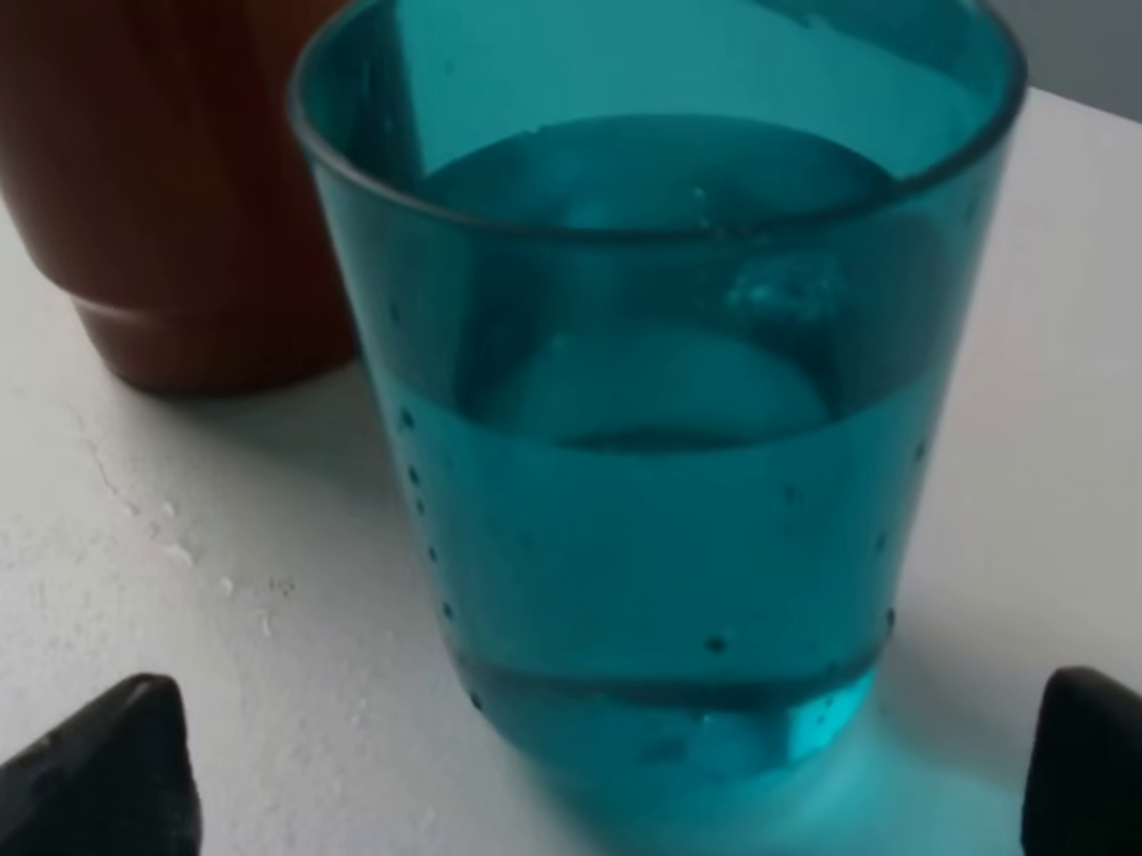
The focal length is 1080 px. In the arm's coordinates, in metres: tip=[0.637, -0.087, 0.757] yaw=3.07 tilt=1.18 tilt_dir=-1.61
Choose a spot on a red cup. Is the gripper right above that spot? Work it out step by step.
Red cup: pixel (170, 197)
Spot straight below the gripper: below the image
Error right in the image ≈ -0.070 m
Error up in the image ≈ 0.101 m
Image right, in the arm's axes = (cos(yaw), sin(yaw)) = (cos(3.07), sin(3.07)) = (-0.997, 0.072)
Image up, in the arm's axes = (-sin(yaw), cos(yaw)) = (-0.072, -0.997)
Move = error right · image right + error up · image up = -0.070 · (-0.997, 0.072) + 0.101 · (-0.072, -0.997) = (0.063, -0.106) m
Goal = tip + move = (0.637, -0.087) + (0.063, -0.106) = (0.700, -0.193) m
Distance to move = √(0.063² + (-0.106)²) = 0.123 m
Lined up (within 0.02 m)? 0.123 ≥ 0.02, so no
